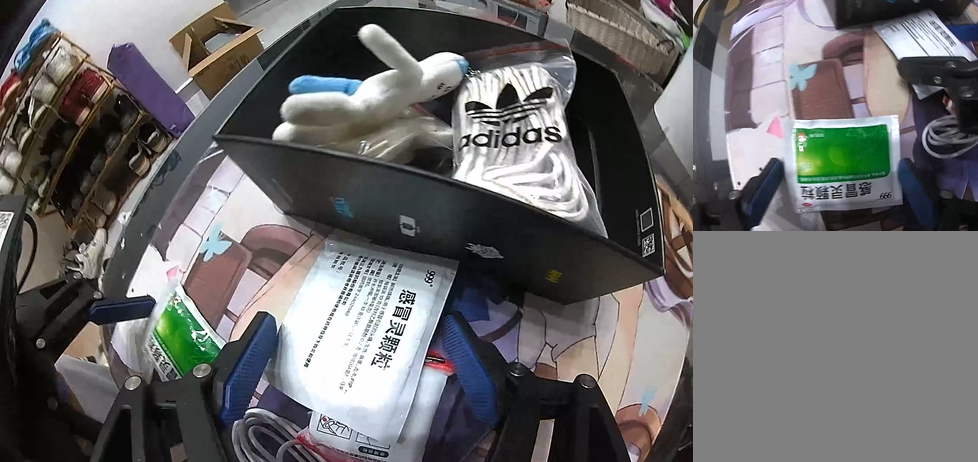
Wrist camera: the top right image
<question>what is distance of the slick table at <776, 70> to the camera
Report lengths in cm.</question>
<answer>That's 14.0 cm.</answer>
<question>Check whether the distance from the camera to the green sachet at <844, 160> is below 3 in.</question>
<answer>no</answer>
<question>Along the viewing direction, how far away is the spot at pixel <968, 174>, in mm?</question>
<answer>119 mm from the camera.</answer>
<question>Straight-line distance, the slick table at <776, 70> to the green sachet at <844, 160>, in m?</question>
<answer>Best guess: 0.097 m.</answer>
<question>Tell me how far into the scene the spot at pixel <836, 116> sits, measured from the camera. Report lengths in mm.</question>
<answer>Estimated at 132 mm.</answer>
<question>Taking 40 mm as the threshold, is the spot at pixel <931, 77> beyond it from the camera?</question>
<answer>yes</answer>
